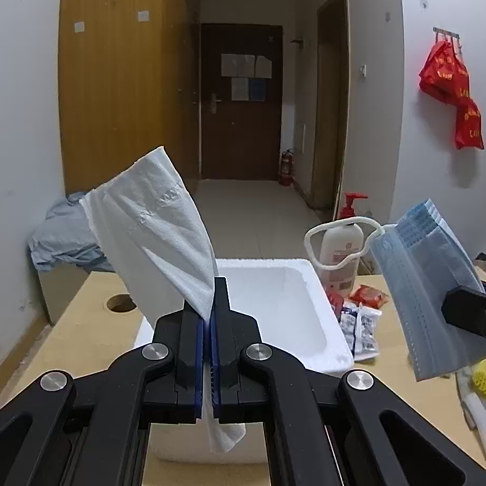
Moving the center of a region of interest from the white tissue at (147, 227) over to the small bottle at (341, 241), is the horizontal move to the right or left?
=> right
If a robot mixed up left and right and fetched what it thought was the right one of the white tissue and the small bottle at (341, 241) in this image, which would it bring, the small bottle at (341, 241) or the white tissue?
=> the white tissue
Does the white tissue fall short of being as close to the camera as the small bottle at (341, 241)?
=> no
